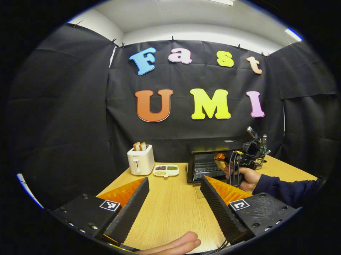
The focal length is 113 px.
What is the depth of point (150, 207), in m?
0.309
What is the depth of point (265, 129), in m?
0.819
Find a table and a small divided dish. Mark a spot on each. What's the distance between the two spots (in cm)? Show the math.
Table: pixel (170, 205), depth ≈ 32.6 cm
Small divided dish: pixel (166, 170), depth ≈ 60.8 cm
Offset across the image ≈ 6.1 cm
Depth offset = 60.8 − 32.6 = 28.2 cm
Straight-line distance = √(offset across the image² + depth offset²) = √(6.1² + 28.2²) = 28.9 cm
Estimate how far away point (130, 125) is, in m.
0.833
